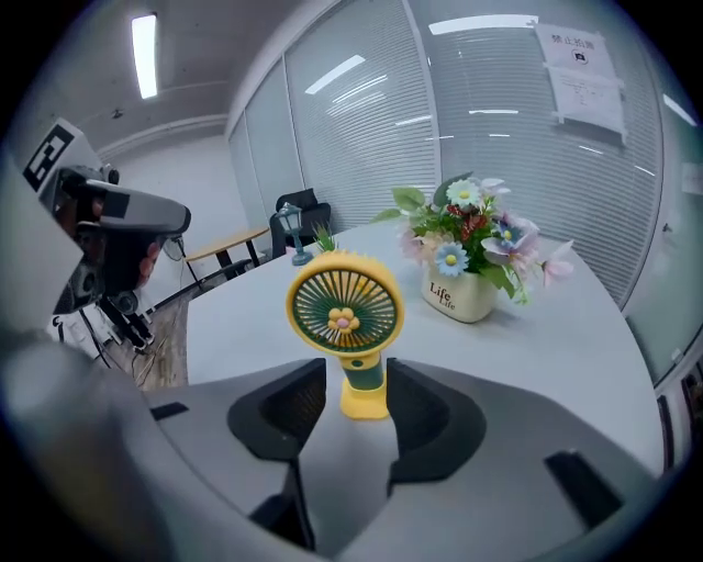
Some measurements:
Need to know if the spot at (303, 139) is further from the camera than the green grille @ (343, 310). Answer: Yes.
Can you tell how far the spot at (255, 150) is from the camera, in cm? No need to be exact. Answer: Depth: 156 cm.
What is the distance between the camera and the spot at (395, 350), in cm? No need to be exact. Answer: The camera is 21 cm from the spot at (395, 350).
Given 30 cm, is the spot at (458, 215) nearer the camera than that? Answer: Yes.
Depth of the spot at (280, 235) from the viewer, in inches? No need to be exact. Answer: Estimated at 46 in.
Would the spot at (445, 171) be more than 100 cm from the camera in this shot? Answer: No.
